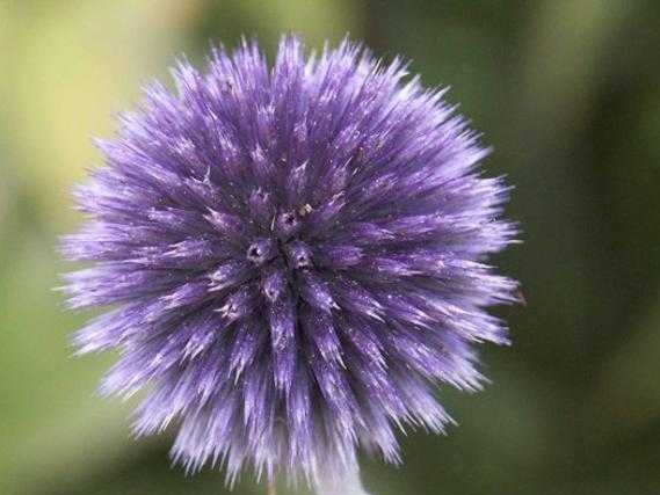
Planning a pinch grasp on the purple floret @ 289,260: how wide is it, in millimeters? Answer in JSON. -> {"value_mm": 40}
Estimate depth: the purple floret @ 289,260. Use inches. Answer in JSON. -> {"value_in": 4.5}
